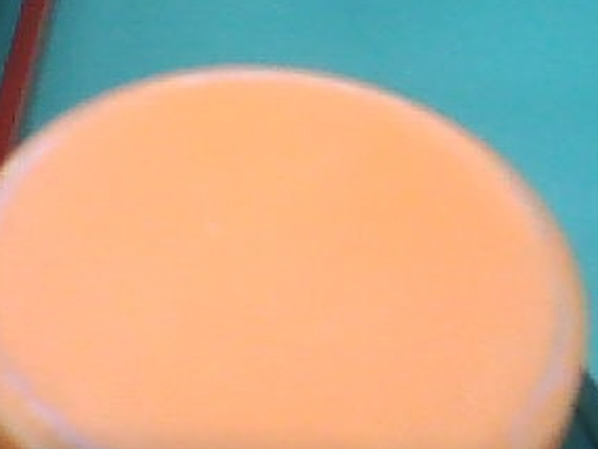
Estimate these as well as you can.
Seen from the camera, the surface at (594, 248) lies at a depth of 60.0 inches.
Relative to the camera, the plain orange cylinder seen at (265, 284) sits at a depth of 3.3 inches.
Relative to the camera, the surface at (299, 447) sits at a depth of 2.9 inches.
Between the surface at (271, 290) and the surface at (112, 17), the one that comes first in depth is the surface at (271, 290).
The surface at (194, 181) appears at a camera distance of 3.5 inches.
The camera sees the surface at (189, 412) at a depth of 2.9 inches.
